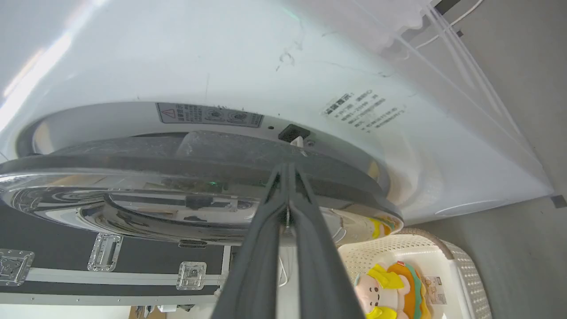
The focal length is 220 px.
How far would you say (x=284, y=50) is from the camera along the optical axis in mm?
96

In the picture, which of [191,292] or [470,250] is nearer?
[470,250]

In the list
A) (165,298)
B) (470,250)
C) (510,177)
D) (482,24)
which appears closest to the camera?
(510,177)

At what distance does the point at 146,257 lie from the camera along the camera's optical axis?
1097mm

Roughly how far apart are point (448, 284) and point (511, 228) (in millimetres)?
165

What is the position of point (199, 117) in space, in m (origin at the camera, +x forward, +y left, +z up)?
(0.162, 0.062, 0.029)

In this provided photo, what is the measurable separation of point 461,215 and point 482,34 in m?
0.43

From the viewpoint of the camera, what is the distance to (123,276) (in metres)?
1.04

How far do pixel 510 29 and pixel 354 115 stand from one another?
60.7 centimetres

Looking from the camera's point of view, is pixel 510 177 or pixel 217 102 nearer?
pixel 217 102

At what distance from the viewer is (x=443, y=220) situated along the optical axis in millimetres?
474

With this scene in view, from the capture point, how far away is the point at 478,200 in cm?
30.6

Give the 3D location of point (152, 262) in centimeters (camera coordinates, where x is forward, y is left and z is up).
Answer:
(109.9, 67.0, -54.8)

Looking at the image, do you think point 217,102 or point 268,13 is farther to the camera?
point 217,102

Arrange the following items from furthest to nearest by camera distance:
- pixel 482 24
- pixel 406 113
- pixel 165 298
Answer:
pixel 165 298 > pixel 482 24 > pixel 406 113

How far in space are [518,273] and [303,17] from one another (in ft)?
1.85

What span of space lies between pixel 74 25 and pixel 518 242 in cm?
62.4

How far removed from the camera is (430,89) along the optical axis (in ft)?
0.41

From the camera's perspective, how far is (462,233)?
0.45 m

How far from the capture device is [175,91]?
11.8cm

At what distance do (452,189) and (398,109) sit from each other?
0.654 ft

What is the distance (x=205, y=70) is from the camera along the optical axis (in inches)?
4.16

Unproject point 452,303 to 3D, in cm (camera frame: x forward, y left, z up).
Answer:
(42.4, -34.7, -30.2)
